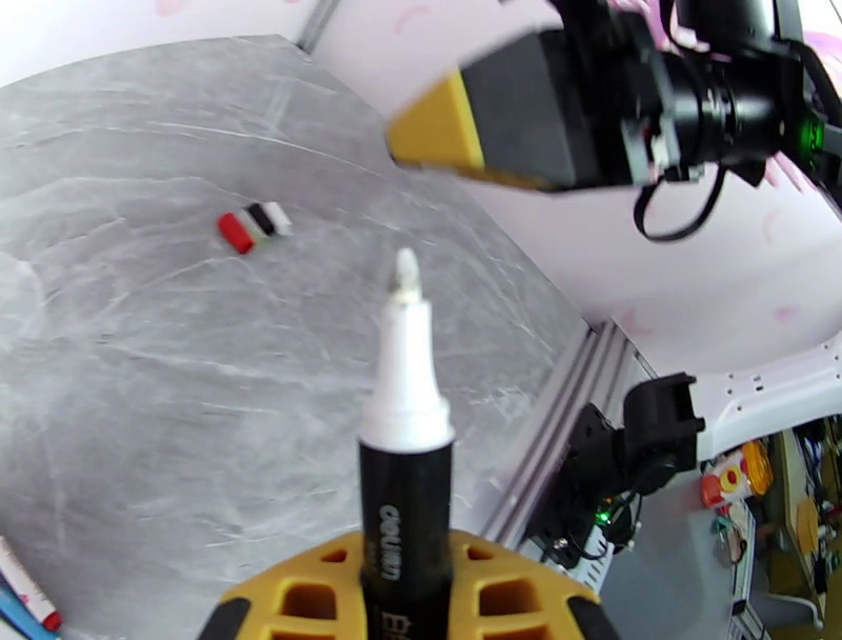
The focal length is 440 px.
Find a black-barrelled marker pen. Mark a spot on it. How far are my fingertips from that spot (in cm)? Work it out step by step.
Where the fingertips would meet: pixel (422, 548), depth ≈ 9.0 cm
Black-barrelled marker pen: pixel (404, 432), depth ≈ 5.9 cm
Ahead = object depth − fingertip depth = 5.9 − 9.0 = -3.1 cm
Right of the fingertips ≈ -0.3 cm
Down from the fingertips ≈ -3.5 cm
Total distance = √(ahead² + right² + down²) = √((-3.1)² + (-0.3)² + (-3.5)²) = 4.7 cm
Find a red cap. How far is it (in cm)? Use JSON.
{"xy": [232, 230], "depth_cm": 34.5}
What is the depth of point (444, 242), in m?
0.512
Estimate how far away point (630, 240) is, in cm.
58.0
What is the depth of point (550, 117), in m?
0.130
